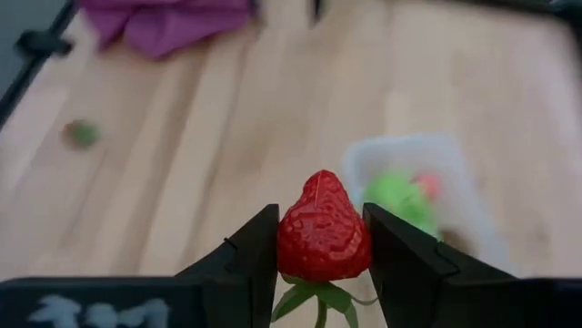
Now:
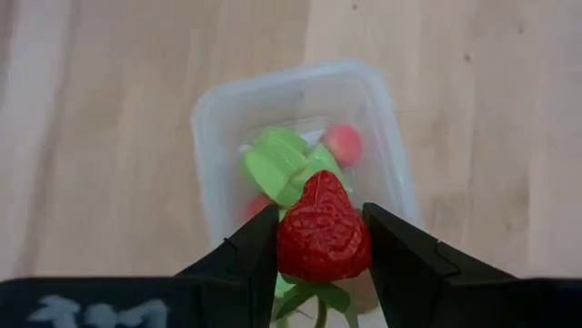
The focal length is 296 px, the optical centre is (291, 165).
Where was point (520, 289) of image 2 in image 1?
on the gripper
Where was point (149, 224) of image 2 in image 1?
hidden
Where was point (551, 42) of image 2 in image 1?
[543, 127]
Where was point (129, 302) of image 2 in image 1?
on the gripper
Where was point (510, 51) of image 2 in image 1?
[520, 130]
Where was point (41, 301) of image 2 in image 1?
on the gripper
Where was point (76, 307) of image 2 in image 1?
on the gripper
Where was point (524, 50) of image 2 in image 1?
[528, 130]
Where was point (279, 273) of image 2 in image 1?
on the gripper
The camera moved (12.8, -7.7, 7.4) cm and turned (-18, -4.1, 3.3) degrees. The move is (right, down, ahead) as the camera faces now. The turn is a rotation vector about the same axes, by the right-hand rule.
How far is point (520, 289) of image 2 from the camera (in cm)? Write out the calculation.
Same point in image 1: it moves with the camera, so can't triangulate
Depth ≈ 3.9 cm
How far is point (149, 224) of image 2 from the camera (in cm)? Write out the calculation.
Same point in image 1: hidden, so can't triangulate
Depth ≈ 22.4 cm
